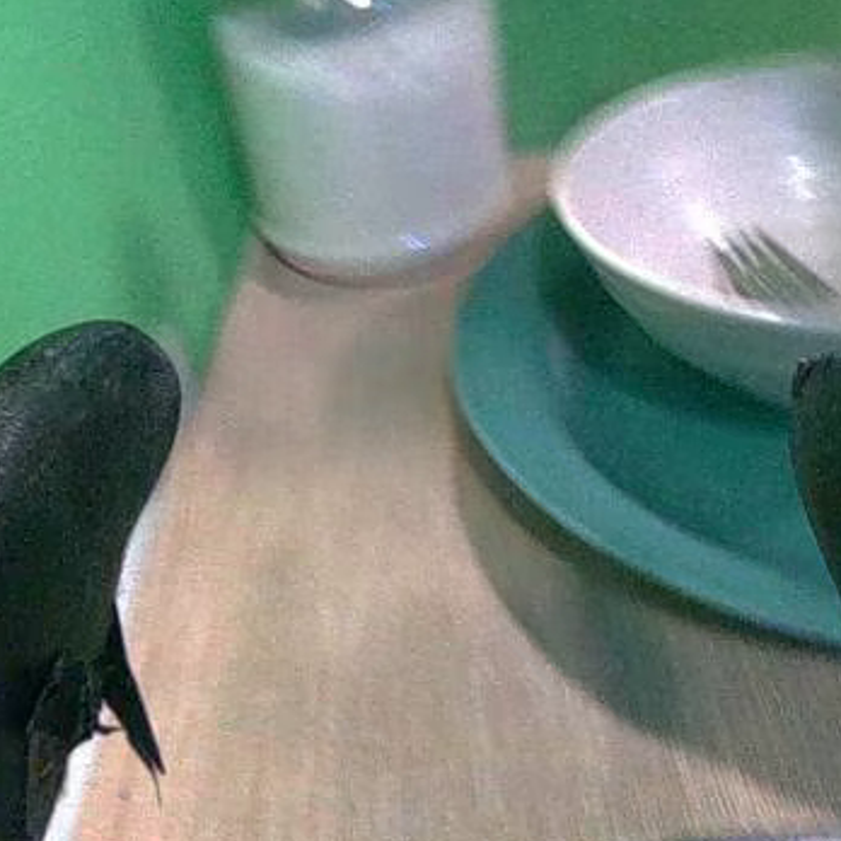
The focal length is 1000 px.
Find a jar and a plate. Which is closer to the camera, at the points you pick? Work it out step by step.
Jar: at (356, 42), depth ≈ 33.3 cm
Plate: at (663, 465), depth ≈ 26.9 cm
Compare the depths: 26.9 < 33.3
Answer: plate
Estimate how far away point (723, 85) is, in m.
0.32
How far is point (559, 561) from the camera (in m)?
0.26
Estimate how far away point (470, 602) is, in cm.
25.0
